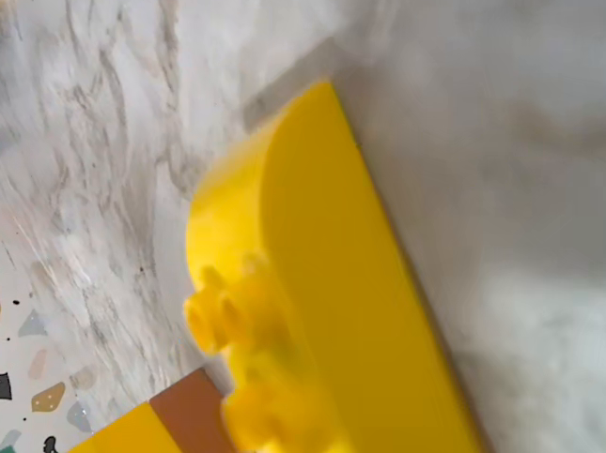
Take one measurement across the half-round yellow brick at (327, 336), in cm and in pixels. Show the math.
Physical size ≈ 2.9 cm
Endpoints: (231, 376), (424, 297)
Size in pixels = √((424 - 231)² + (376 - 297)²) = 209 px
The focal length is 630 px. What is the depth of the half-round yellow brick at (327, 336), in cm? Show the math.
Depth = focal length × physical size / size in pixels = 630 × 2.9 / 209 = 8.7 cm
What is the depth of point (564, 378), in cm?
7.5
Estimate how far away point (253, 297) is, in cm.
8.5
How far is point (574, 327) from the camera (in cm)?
7.0
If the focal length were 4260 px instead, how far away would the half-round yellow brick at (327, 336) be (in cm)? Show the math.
Depth = focal length × physical size / size in pixels = 4260 × 2.9 / 209 = 59.1 cm
